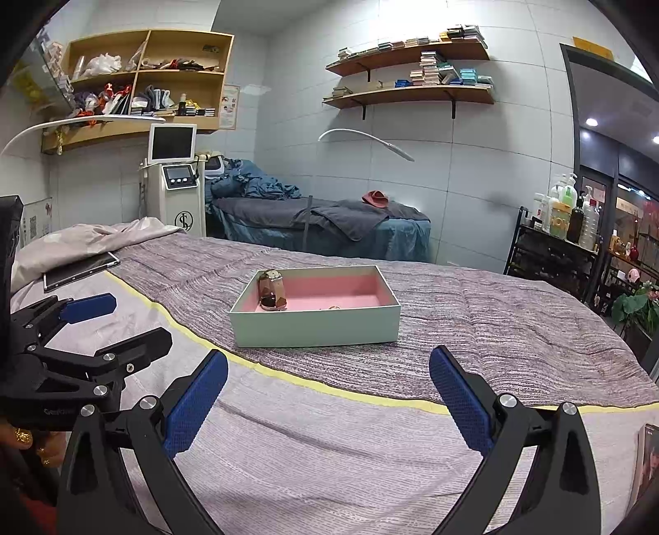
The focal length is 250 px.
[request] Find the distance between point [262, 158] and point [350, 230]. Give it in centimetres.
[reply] Around 214.8 centimetres
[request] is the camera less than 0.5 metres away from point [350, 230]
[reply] No
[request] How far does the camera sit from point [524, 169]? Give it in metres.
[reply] Around 0.927 metres
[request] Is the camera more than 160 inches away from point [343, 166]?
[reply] No
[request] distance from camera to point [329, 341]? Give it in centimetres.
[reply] Around 29.1 centimetres
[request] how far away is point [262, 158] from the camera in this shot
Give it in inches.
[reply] Around 102.1 inches
